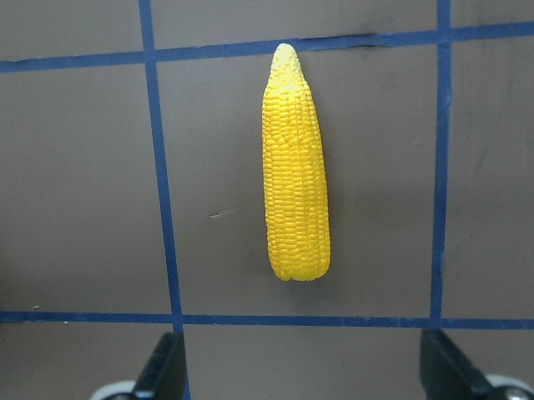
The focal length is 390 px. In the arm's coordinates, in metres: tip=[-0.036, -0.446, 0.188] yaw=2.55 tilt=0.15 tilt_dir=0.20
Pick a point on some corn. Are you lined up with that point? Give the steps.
Corn: pixel (295, 183)
Spot straight below the gripper: (304, 239)
Error right in the picture ≈ -0.007 m
Error up in the picture ≈ 0.042 m
Picture right, in the arm's axes = (cos(yaw), sin(yaw)) = (cos(2.55), sin(2.55)) = (-0.830, 0.558)
Picture up, in the arm's axes = (-sin(yaw), cos(yaw)) = (-0.558, -0.830)
Move = error right × picture right + error up × picture up = -0.007 × (-0.830, 0.558) + 0.042 × (-0.558, -0.830) = (-0.018, -0.039) m
Goal = tip + move = (-0.036, -0.446) + (-0.018, -0.039) = (-0.054, -0.485) m
Distance to move = √((-0.018)² + (-0.039)²) = 0.043 m
Lined up (within 0.02 m)? 0.043 ≥ 0.02, so no
